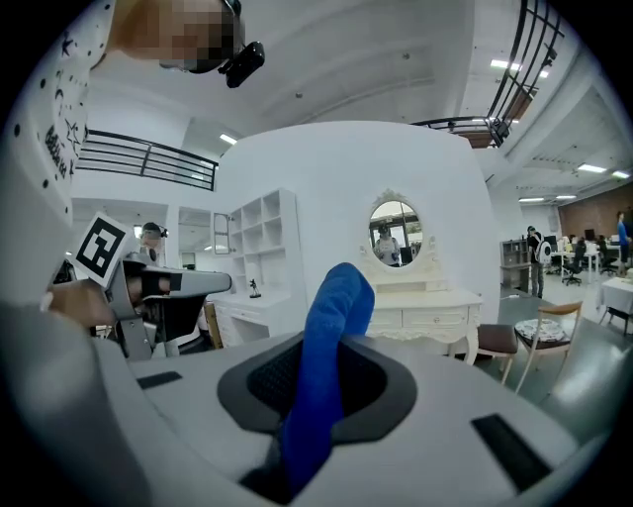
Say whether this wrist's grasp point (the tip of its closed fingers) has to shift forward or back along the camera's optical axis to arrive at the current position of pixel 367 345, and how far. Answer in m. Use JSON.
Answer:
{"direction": "back", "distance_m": 0.026}

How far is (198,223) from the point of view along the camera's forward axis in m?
2.75

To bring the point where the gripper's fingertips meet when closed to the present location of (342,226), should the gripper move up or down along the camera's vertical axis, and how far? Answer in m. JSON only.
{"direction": "up", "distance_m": 0.345}

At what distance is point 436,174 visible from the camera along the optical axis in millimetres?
972

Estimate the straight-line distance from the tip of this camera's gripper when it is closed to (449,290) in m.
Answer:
1.23

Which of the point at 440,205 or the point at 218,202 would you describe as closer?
the point at 440,205

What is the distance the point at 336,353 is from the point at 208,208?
3437mm

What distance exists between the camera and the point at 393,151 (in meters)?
1.12

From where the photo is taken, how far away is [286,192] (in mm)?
1537

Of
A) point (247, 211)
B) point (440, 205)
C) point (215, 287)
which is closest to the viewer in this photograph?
point (215, 287)

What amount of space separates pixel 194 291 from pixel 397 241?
133.4 cm

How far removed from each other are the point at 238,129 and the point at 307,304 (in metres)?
4.04

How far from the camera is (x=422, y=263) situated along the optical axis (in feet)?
3.48

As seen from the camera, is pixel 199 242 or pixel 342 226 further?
pixel 199 242

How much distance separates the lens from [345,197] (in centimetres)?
136.8

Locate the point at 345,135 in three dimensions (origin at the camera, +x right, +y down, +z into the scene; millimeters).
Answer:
(284, -1311, 1336)

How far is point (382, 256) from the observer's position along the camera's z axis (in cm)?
124.2

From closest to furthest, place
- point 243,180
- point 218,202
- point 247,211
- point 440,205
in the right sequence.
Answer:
point 440,205 < point 247,211 < point 243,180 < point 218,202

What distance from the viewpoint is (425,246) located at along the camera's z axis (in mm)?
1046

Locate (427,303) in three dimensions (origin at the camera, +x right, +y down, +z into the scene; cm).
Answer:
(64.7, 27.8, 75.5)

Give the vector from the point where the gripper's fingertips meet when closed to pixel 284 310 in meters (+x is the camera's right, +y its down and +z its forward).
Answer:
(-0.320, 0.449, 1.225)

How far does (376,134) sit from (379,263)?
128.1 cm

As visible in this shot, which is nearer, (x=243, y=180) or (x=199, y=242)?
(x=243, y=180)

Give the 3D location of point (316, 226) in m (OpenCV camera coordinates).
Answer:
(-0.024, -0.319, 1.538)

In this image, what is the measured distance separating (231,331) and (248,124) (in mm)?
4015

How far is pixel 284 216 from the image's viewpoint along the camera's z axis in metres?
1.49

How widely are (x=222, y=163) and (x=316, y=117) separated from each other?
7.206ft
